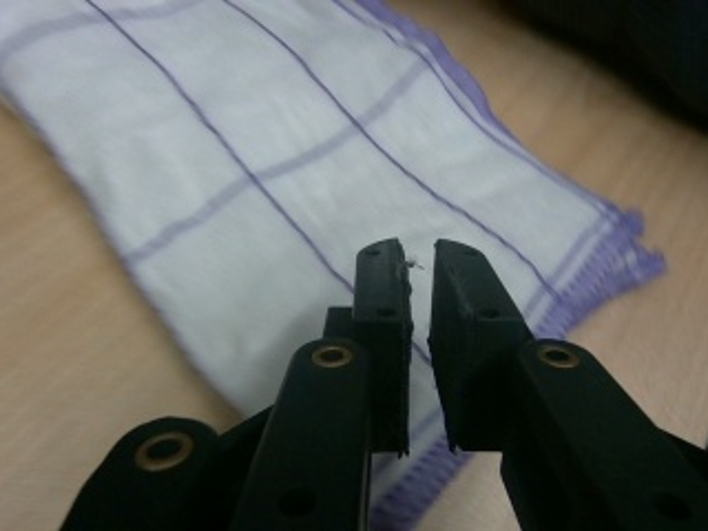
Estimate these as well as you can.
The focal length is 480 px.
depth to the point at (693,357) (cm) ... 14.1
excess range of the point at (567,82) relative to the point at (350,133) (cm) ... 2.8
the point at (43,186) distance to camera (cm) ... 15.2
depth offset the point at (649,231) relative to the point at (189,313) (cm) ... 3.0
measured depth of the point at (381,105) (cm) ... 18.4
